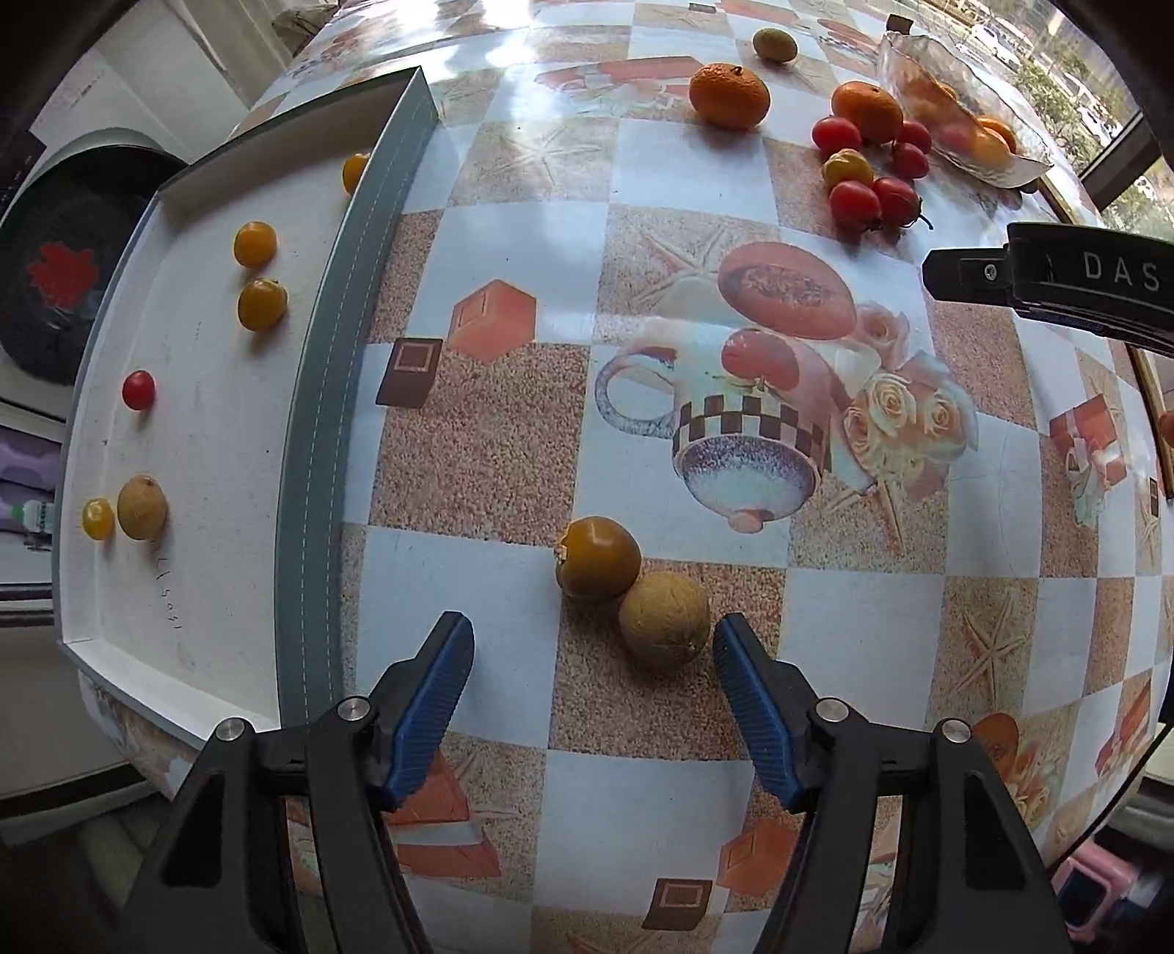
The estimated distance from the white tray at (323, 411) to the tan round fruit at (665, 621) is 115 mm.
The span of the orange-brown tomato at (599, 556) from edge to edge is 22 mm.
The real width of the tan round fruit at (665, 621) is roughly 23 mm.
